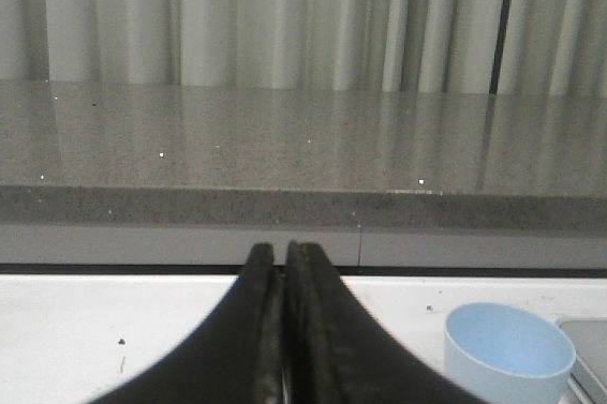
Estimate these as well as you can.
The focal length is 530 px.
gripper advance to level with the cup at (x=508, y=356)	7.7 inches.
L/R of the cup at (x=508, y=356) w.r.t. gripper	Right.
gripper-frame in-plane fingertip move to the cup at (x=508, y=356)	Right: 6.0 inches and down: 7.0 inches.
